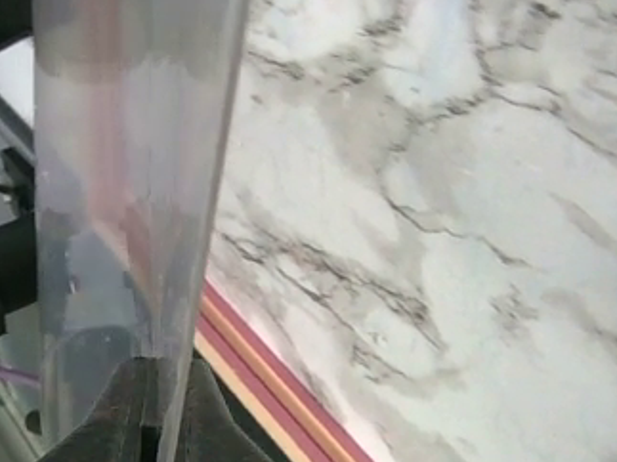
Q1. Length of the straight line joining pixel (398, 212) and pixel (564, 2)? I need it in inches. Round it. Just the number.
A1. 4

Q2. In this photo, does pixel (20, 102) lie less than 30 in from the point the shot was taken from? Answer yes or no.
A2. yes

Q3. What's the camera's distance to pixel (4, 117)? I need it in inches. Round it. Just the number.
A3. 22

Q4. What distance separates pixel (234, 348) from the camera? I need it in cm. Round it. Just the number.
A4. 37

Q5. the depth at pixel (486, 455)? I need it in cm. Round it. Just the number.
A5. 27

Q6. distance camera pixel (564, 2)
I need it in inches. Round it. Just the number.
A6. 7

